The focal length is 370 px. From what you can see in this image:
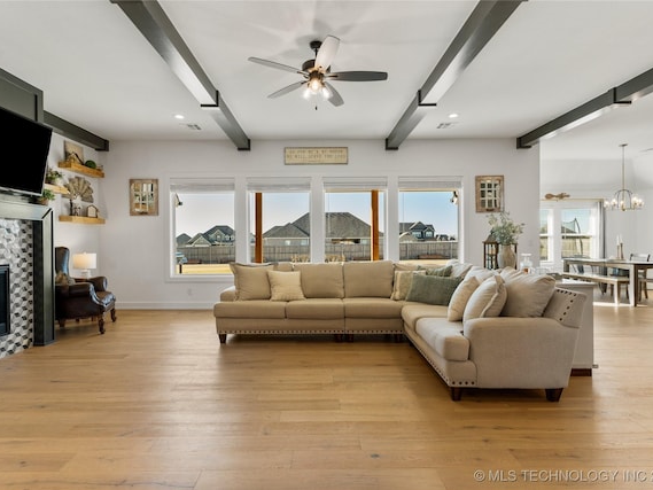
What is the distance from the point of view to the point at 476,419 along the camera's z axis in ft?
7.75

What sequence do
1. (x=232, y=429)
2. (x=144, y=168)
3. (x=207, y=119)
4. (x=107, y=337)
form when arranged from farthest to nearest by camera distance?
(x=144, y=168) → (x=207, y=119) → (x=107, y=337) → (x=232, y=429)

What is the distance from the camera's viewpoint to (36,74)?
3.63m

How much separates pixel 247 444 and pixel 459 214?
18.0 ft

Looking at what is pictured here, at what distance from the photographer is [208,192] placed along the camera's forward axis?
6.32 metres

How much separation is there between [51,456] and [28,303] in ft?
8.86

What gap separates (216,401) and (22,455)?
1.08 metres

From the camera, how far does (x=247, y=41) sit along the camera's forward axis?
3.15 metres

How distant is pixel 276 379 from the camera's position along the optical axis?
119 inches

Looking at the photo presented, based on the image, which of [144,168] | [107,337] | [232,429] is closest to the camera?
[232,429]

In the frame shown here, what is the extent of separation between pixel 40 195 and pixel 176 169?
2489 mm

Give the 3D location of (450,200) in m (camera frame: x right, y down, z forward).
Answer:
(2.15, -0.78, 6.52)

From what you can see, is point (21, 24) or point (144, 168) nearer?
point (21, 24)

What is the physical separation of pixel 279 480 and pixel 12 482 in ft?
4.19

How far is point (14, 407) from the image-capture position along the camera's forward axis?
98.2 inches

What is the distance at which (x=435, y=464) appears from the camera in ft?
6.22

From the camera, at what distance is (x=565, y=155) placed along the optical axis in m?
7.89

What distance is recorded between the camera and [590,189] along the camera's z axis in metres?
8.80

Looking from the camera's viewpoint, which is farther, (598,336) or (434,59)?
(598,336)

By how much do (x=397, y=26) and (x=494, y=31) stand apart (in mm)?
720

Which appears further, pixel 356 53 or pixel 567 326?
pixel 356 53

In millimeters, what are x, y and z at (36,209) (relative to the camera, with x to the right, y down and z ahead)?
(-3109, -381, 3889)

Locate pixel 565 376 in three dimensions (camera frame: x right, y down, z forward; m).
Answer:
(1.64, 0.91, 2.60)
